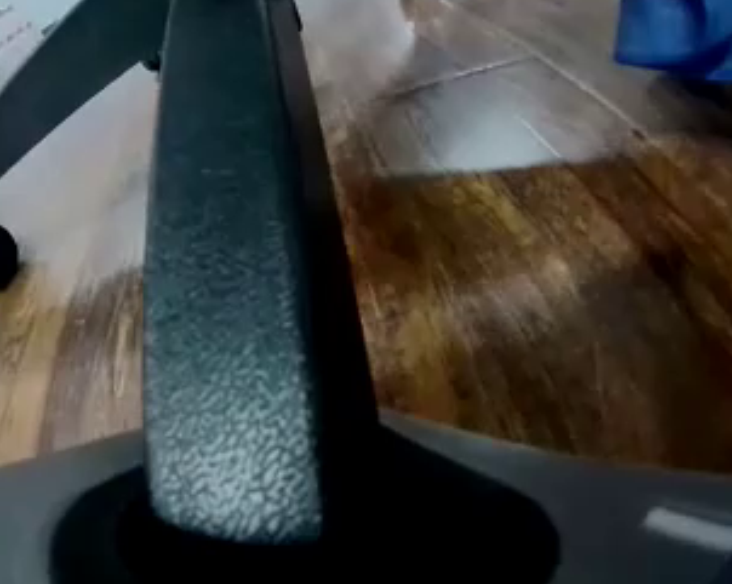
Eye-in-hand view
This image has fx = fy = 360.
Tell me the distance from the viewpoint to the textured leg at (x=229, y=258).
7.3 centimetres
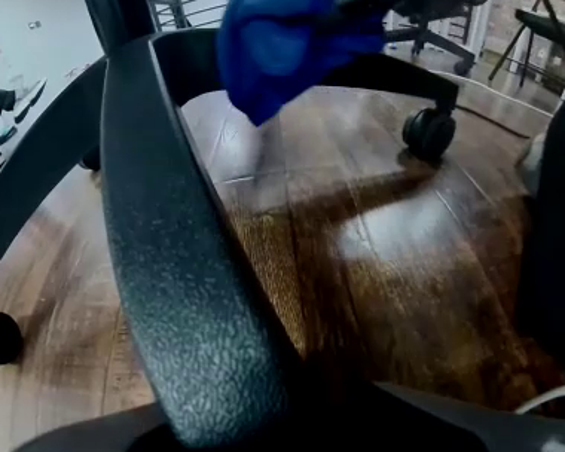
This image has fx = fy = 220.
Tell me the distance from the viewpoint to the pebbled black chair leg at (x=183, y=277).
9.5 centimetres
